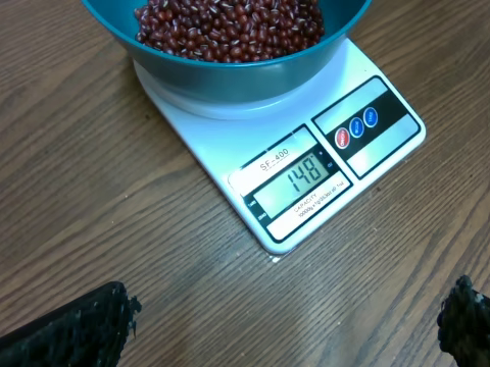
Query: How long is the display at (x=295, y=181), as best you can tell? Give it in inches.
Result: I'd say 2 in.
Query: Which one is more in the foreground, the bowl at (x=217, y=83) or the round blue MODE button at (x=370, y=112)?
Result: It's the bowl.
